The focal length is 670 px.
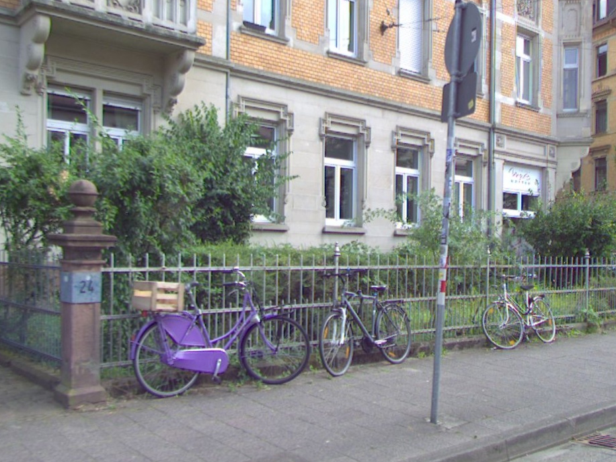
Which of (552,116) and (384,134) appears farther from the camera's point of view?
(552,116)

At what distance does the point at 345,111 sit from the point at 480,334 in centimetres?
793

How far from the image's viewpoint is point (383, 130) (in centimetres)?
1689

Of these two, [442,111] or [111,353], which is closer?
[111,353]

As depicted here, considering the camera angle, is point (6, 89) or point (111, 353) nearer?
point (111, 353)

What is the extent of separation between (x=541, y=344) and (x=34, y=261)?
22.7 ft

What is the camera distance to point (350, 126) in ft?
53.3

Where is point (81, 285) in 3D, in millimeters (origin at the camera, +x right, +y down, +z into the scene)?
(-1914, 445, 5621)

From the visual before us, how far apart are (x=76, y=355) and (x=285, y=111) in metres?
10.1

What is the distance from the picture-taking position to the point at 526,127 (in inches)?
815

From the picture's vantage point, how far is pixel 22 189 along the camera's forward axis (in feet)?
25.7

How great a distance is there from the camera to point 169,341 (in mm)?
5996

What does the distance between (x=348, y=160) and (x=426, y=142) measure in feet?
9.41

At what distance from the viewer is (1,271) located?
7.45 m

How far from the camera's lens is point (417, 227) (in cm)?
978

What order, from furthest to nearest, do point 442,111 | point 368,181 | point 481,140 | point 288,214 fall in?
1. point 481,140
2. point 442,111
3. point 368,181
4. point 288,214

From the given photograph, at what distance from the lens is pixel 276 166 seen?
15.0m

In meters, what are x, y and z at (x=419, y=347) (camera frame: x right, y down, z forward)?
(1.44, 1.44, 8.56)

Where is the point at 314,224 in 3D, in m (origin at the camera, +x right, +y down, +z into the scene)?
(0.15, -0.13, 15.41)

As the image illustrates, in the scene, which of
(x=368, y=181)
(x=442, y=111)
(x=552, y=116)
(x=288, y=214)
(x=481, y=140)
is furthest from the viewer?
(x=552, y=116)

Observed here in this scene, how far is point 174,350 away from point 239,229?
265 inches

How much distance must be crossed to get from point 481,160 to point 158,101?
1065 centimetres

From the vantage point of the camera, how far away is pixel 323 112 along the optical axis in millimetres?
15604
